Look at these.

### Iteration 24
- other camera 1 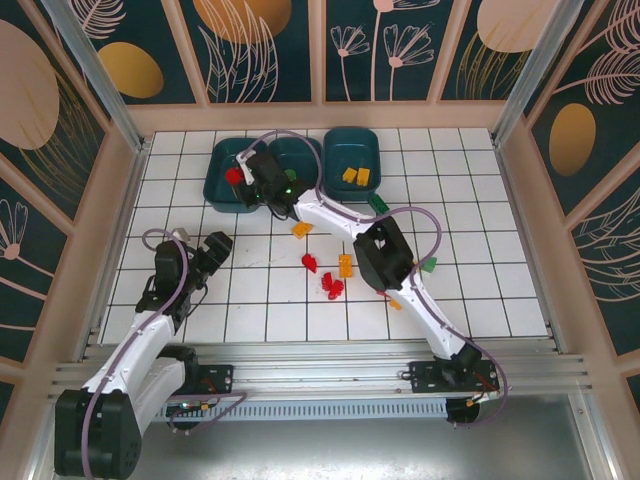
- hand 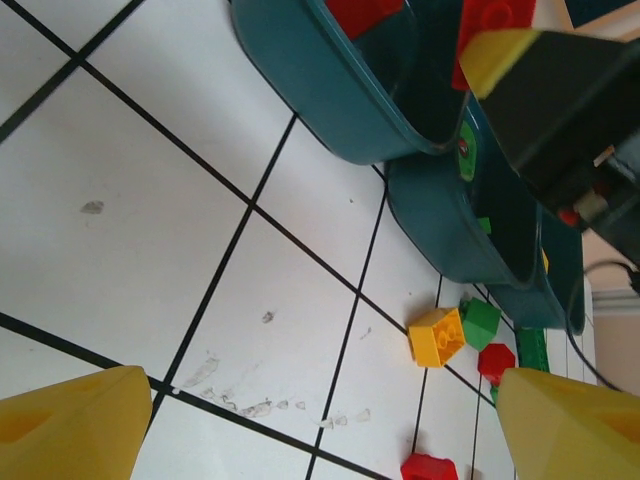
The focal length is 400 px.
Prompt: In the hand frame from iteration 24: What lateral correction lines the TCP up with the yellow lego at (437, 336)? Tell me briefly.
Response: It's 87 mm right.

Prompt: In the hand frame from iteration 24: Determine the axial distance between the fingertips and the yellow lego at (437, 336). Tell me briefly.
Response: Something like 164 mm.


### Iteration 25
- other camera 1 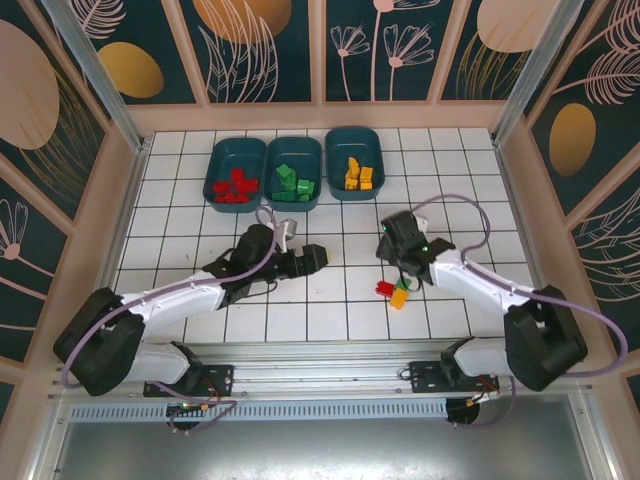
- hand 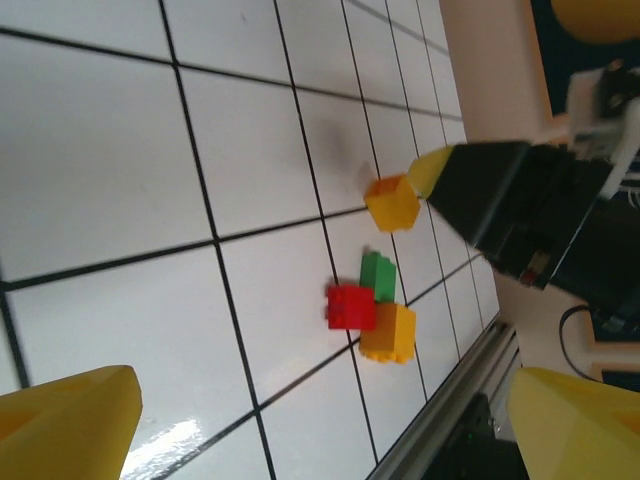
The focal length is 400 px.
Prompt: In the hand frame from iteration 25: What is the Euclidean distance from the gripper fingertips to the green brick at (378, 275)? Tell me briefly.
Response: The green brick at (378, 275) is 234 mm away.

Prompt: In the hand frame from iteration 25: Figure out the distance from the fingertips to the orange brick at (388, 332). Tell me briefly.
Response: The fingertips are 217 mm from the orange brick at (388, 332).

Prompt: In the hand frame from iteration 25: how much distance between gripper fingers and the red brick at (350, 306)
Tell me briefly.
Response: It's 196 mm.

